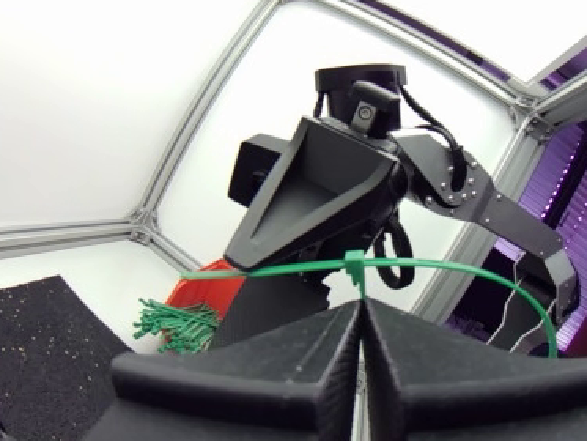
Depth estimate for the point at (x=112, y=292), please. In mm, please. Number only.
611
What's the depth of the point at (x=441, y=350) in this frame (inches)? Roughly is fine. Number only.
2
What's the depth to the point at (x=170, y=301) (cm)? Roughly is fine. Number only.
55
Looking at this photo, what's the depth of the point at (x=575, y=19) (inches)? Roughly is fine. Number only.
14
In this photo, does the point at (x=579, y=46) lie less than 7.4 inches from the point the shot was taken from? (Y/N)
N.
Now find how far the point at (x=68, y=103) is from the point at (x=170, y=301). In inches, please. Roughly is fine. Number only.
15
